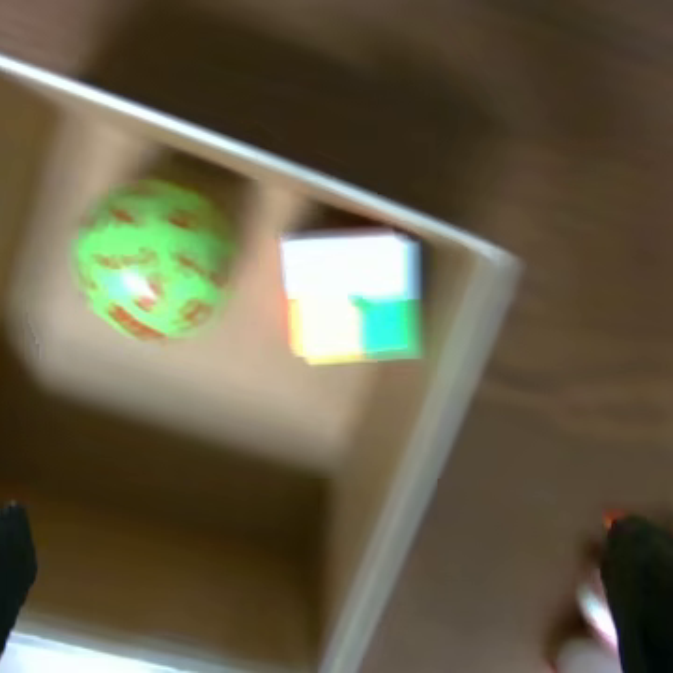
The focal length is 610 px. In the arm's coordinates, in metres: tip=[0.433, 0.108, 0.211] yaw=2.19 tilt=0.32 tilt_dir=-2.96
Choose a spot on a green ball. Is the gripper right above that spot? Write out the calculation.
Green ball: at (154, 249)
Going straight down, the gripper lands at: (255, 344)
Offset right in the image ≈ -0.040 m
Offset up in the image ≈ 0.047 m
Image right, in the arm's axes = (cos(yaw), sin(yaw)) = (cos(2.19), sin(2.19)) = (-0.580, 0.814)
Image up, in the arm's axes = (-sin(yaw), cos(yaw)) = (-0.814, -0.580)
Move = offset right × image right + offset up × image up = -0.040 × (-0.580, 0.814) + 0.047 × (-0.814, -0.580) = (-0.015, -0.060) m
Target = tip + move = (0.433, 0.108) + (-0.015, -0.060) = (0.418, 0.048) m
Length of the move = √((-0.015)² + (-0.060)²) = 0.062 m
Lined up (within 0.02 m)? 0.062 ≥ 0.02, so no
